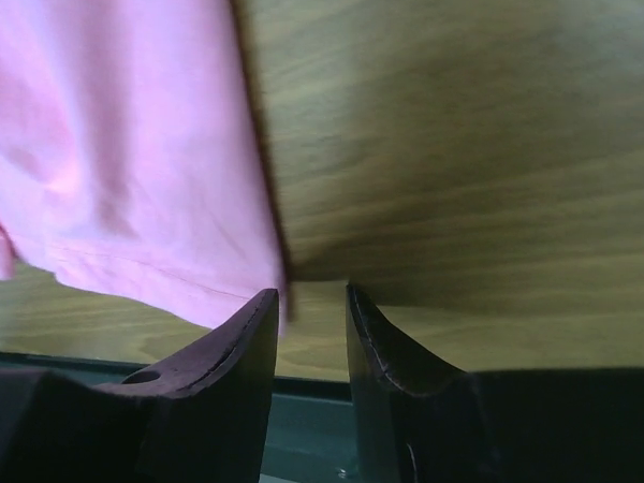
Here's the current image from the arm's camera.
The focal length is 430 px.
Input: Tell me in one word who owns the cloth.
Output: Unknown
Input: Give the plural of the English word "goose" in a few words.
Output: Geese
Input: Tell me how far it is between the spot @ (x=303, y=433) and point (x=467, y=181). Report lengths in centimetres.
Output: 19.1 centimeters
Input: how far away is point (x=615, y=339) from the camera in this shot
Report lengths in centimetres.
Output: 12.3 centimeters
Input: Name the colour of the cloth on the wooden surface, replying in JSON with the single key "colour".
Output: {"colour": "pink"}
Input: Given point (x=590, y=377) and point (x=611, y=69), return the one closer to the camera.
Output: point (x=590, y=377)
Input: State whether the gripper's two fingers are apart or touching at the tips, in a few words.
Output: Apart, with a gap between them
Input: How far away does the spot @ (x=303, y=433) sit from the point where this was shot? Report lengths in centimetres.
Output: 24.1 centimeters
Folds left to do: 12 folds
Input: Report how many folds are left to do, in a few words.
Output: 12 folds
